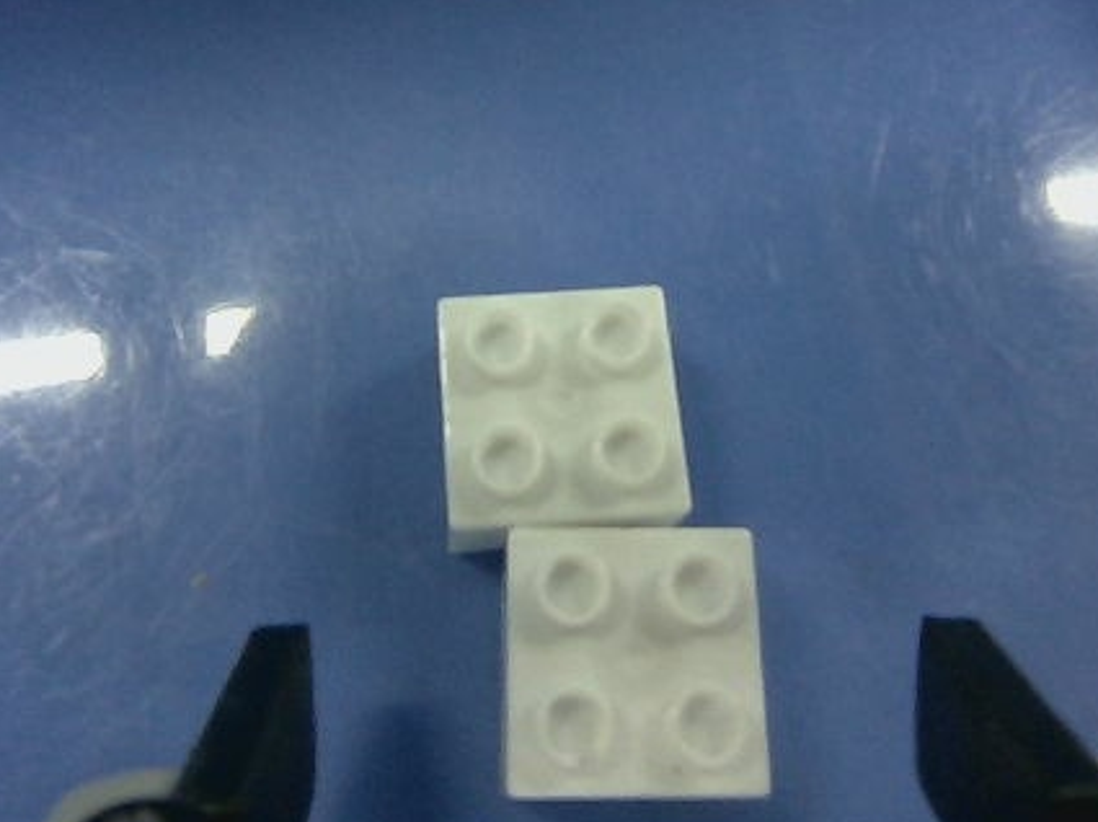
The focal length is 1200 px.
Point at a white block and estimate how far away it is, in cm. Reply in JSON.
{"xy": [634, 663], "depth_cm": 15.1}
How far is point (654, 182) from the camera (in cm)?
20.0
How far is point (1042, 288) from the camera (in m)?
0.195
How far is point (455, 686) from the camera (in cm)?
16.7
